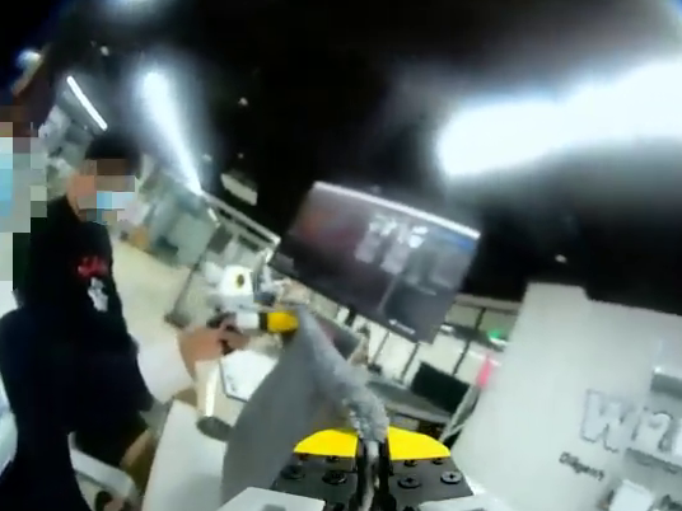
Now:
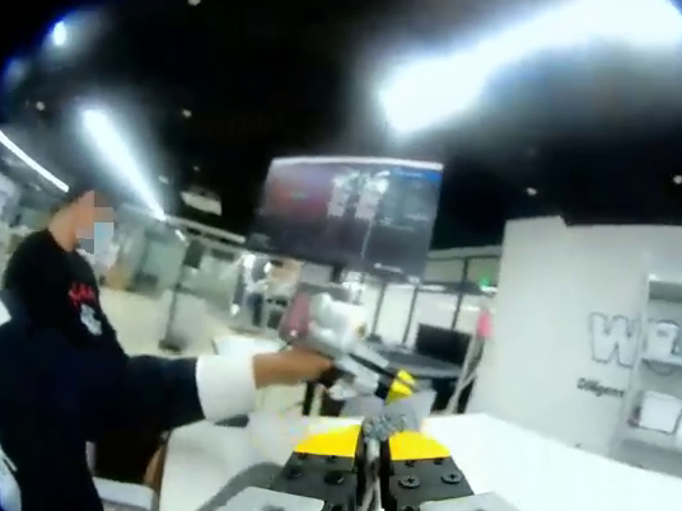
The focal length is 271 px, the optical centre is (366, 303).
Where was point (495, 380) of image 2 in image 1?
[482, 435]
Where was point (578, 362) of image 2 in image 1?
[565, 436]
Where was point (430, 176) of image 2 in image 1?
[465, 243]
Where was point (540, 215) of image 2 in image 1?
[563, 282]
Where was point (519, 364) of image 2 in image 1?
[508, 424]
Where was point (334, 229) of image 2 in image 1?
[358, 273]
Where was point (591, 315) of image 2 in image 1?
[588, 392]
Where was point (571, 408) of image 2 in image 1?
[548, 478]
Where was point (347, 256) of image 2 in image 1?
[366, 304]
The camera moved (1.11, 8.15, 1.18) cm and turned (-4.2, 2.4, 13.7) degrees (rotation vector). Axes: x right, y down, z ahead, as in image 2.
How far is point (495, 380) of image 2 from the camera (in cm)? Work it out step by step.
Match in image 1: (482, 435)
Lens distortion: too large to triangulate
Depth by eye ≈ 261.3 cm
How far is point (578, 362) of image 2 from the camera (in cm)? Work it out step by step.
Match in image 1: (565, 436)
Lens distortion: too large to triangulate
Depth by eye ≈ 197.2 cm
